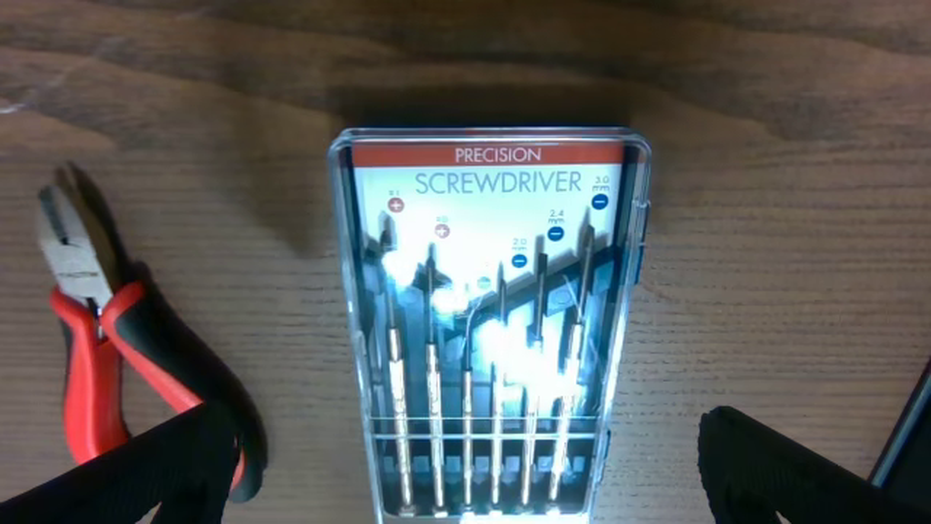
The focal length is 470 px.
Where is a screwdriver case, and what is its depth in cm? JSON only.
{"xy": [492, 216], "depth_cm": 11.9}
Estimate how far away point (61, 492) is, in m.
0.059
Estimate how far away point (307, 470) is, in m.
0.165
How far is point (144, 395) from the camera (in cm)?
15.1
